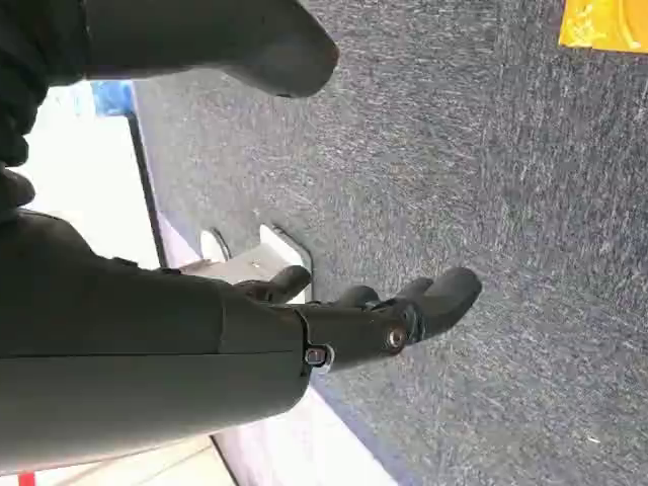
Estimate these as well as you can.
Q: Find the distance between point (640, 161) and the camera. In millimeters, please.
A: 488 millimeters
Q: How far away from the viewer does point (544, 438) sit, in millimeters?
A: 720 millimeters
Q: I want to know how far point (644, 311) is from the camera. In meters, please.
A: 0.529 meters
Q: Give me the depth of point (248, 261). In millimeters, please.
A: 1409 millimeters
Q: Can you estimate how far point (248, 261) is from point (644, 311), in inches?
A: 43.0 inches
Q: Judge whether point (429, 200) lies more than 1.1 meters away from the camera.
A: No
